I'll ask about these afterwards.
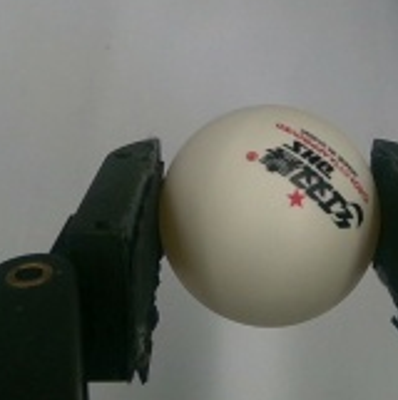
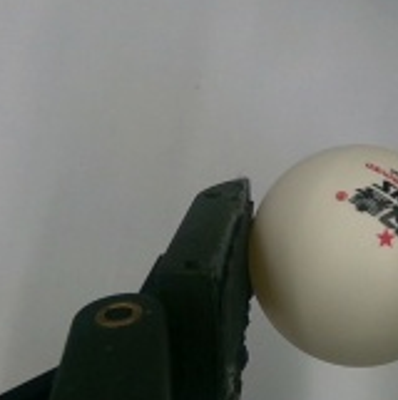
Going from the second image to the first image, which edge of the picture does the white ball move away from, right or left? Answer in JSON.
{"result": "right"}
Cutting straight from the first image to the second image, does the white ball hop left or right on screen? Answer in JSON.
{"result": "right"}
